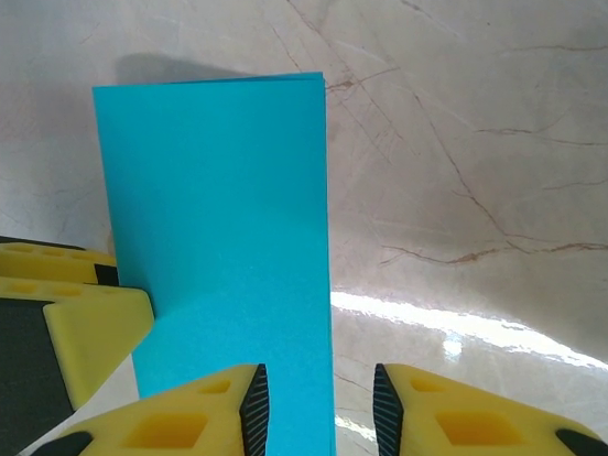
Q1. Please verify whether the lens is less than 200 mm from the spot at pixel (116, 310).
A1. Yes

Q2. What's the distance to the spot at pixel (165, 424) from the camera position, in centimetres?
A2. Maybe 7.1 cm.

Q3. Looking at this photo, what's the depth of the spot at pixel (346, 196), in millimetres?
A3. The camera is 121 mm from the spot at pixel (346, 196).

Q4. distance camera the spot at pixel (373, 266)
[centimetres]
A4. Its depth is about 12.3 cm.

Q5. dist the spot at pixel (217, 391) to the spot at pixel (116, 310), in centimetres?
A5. Around 8.6 cm.

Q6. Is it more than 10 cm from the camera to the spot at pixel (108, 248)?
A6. Yes

